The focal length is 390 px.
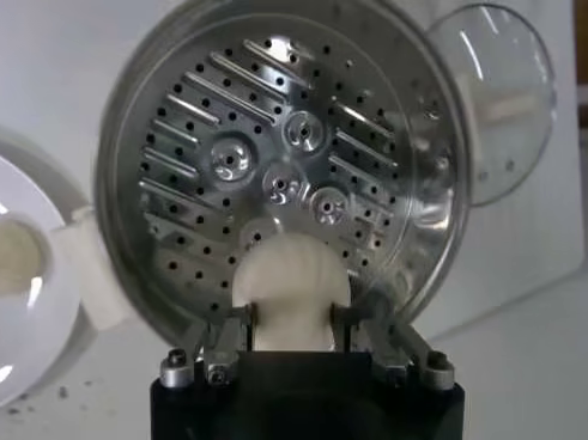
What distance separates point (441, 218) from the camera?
0.360 metres

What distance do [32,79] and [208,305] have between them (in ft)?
0.989

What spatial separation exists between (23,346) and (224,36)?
1.279 feet

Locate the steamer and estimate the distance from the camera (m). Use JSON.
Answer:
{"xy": [283, 167], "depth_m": 0.353}

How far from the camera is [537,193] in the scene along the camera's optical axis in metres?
0.672

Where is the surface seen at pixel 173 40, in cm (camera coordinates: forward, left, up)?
(28.4, 8.9, 13.3)

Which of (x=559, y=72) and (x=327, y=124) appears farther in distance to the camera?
(x=559, y=72)

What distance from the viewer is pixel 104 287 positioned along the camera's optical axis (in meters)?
0.265

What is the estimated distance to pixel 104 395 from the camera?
1.549ft

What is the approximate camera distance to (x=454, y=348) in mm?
631

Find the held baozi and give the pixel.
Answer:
[291,291]

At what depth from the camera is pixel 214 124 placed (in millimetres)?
324

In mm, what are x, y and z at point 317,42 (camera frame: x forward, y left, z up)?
(346, -21, 157)

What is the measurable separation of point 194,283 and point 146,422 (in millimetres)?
278

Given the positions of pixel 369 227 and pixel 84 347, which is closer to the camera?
pixel 369 227

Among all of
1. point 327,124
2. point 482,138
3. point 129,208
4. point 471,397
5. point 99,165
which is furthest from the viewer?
point 482,138

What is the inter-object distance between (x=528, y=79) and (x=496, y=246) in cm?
26.7

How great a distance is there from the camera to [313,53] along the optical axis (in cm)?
34.7

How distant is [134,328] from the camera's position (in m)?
0.472
